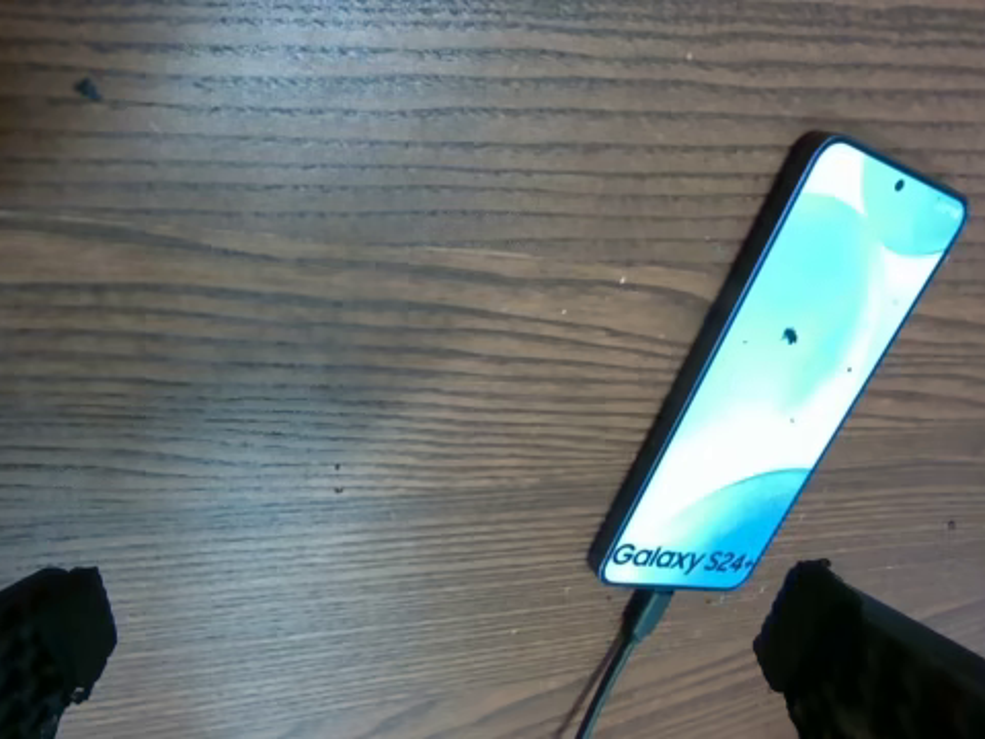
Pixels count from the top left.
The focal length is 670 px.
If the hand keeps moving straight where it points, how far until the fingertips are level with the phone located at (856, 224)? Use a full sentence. The fingertips would draw level with the phone located at (856, 224) after a forward move of 126 millimetres.
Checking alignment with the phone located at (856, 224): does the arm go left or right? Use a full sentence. From the hand's current position, the phone located at (856, 224) is to the right.
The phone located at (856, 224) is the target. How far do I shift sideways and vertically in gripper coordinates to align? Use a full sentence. The gripper should go 134 millimetres to the right and 25 millimetres up.
